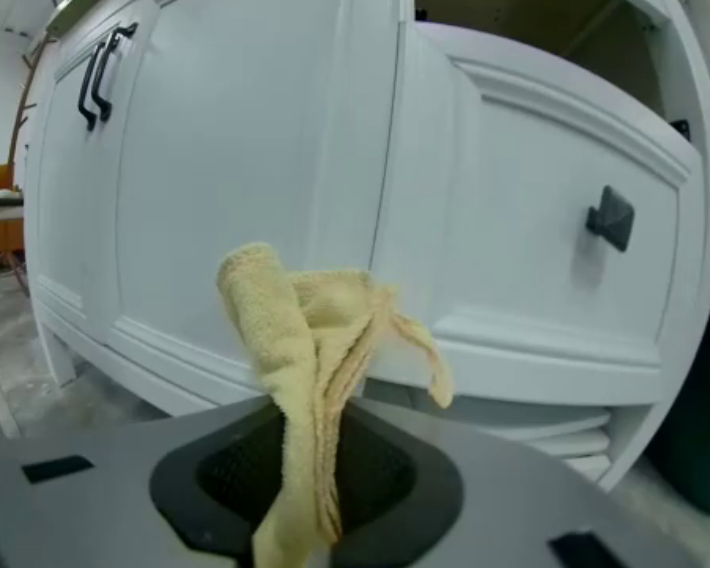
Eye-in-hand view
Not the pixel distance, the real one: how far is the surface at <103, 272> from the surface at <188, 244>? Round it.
14 cm.
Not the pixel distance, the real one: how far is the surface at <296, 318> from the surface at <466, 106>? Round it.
15 cm.
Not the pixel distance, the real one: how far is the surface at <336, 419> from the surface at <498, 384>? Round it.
12 cm.
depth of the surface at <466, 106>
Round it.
12 cm.
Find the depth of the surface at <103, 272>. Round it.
17 cm.
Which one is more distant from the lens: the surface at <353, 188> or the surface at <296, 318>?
The surface at <353, 188>.
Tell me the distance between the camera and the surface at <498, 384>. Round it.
15 cm.
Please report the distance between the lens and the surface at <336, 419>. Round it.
9 cm.
